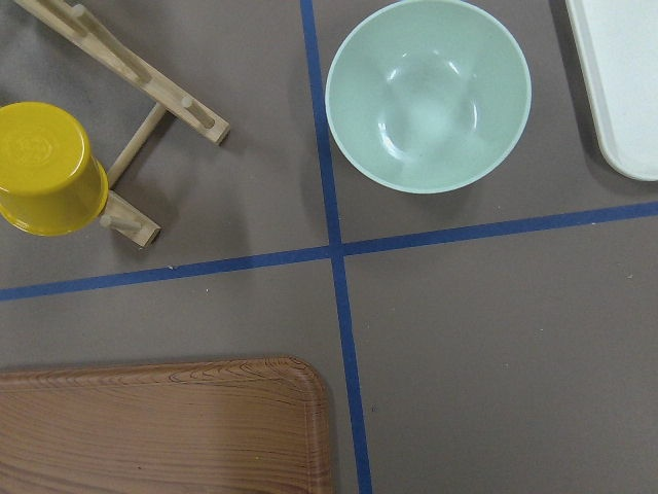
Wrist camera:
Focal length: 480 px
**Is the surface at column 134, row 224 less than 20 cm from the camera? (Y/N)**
N

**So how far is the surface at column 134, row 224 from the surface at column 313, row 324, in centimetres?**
15.9 cm

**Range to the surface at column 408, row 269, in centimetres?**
36.7 cm

